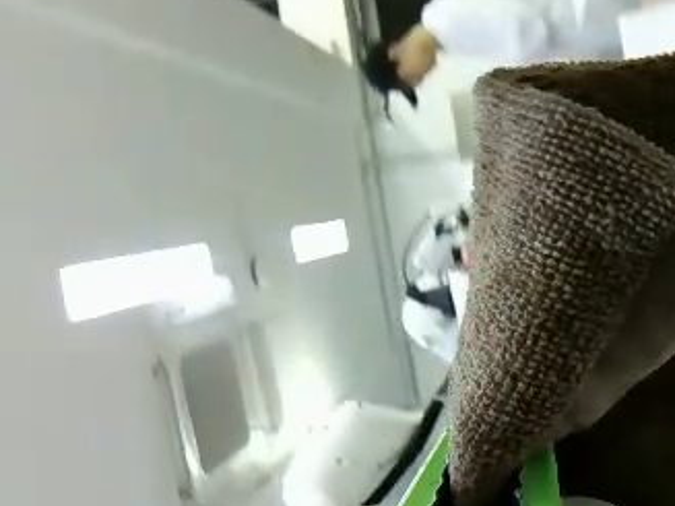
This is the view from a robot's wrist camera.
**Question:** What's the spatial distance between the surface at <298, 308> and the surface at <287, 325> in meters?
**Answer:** Around 0.17m, point to point.

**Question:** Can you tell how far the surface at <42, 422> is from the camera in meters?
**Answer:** 2.20m from the camera.

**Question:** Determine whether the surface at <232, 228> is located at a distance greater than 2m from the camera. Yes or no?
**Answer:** Yes.

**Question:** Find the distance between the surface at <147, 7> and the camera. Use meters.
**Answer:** 3.19m.

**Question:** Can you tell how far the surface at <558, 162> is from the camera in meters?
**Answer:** Roughly 0.11m from the viewpoint.

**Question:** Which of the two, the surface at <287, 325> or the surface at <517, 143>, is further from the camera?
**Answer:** My answer is the surface at <287, 325>.

